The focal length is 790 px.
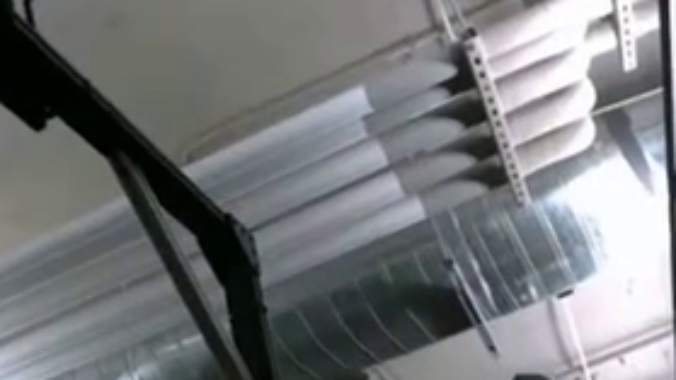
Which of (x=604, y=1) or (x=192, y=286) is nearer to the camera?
(x=192, y=286)

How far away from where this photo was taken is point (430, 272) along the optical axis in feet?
9.151

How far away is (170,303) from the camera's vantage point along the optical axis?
2.550 meters

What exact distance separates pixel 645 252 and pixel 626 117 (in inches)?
22.42

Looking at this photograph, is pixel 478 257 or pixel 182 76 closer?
pixel 182 76

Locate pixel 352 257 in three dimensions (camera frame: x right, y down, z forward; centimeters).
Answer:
(5.3, 24.8, 285.2)

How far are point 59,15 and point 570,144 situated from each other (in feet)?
4.797

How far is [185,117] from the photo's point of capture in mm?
2367

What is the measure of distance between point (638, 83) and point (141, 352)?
1998 millimetres

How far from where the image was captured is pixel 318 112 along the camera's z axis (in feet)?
6.897

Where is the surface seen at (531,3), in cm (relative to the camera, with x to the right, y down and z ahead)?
(52.4, -49.9, 216.7)

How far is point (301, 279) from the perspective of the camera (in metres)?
2.890

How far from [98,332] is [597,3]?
1844 mm

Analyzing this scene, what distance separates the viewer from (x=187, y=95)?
231.6 cm

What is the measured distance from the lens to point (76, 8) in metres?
2.032

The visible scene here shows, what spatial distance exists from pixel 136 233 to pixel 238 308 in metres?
1.387

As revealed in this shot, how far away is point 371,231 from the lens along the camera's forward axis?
2.481 m

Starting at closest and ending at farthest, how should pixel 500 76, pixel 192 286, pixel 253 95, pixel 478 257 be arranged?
pixel 192 286 < pixel 500 76 < pixel 253 95 < pixel 478 257

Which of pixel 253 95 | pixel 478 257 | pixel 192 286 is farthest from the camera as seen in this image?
pixel 478 257

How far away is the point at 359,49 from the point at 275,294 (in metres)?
1.034

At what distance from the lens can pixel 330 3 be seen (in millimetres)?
2188

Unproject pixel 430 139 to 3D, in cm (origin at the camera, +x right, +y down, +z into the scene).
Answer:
(26.0, -14.0, 223.6)

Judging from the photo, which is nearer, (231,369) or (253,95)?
(231,369)
